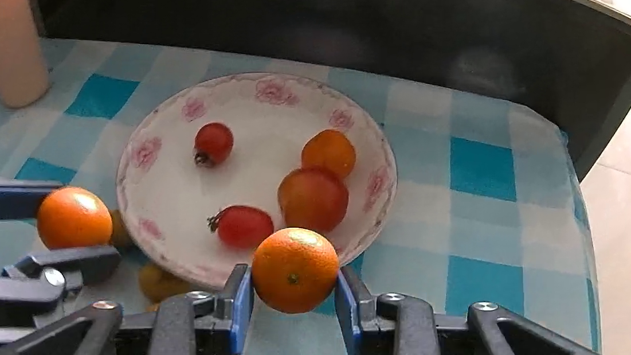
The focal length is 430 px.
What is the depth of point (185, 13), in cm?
36.5
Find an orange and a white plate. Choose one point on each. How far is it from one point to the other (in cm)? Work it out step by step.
Orange: at (294, 266), depth ~ 13.2 cm
White plate: at (167, 196), depth ~ 28.1 cm
Difference in the image plane ~ 8.6 cm
Depth difference = 28.1 - 13.2 = 14.9 cm
Straight-line distance = sqrt(difference in the image plane**2 + depth difference**2) = sqrt(8.6**2 + 14.9**2) = 17.2 cm
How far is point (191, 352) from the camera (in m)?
0.07
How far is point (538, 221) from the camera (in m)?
0.28
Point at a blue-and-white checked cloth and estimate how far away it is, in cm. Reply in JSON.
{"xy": [488, 219], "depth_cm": 28.3}
